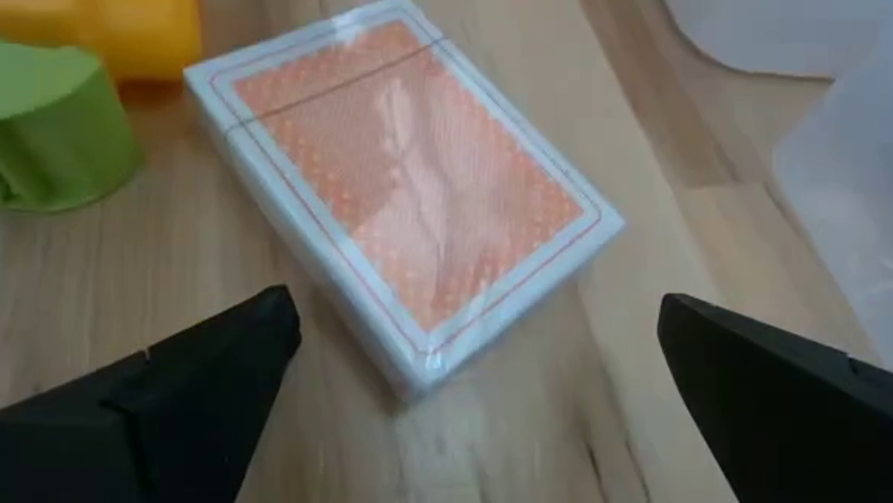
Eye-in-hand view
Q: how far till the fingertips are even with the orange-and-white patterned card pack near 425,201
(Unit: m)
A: 0.01 metres along the approach axis.
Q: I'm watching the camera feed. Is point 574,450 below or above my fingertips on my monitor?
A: In the image, point 574,450 is below the fingertips.
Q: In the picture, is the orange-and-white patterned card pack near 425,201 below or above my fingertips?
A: The orange-and-white patterned card pack near 425,201 appears above the fingertips in the picture.
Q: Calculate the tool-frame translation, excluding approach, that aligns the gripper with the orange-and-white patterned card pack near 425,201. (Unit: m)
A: Move 0.01 metres to the left and 0.02 metres up.
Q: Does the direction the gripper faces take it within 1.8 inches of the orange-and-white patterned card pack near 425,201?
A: Yes.
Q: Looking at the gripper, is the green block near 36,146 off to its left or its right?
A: It's left for the green block near 36,146.
